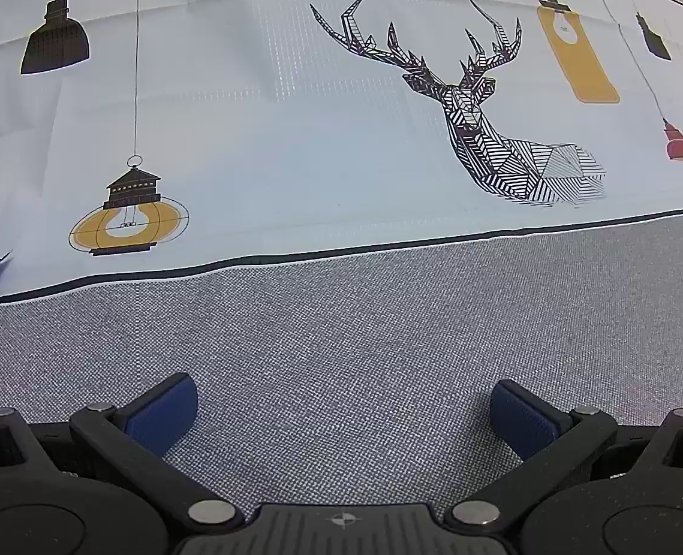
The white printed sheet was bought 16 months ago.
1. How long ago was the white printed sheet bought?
The white printed sheet was bought 16 months ago.
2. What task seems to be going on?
no clear task; the gripper is open and empty
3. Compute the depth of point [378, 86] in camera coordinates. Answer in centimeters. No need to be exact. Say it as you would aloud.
Twenty-nine centimetres.
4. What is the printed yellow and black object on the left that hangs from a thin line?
a hanging lantern or lamp
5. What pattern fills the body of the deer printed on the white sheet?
black geometric line pattern
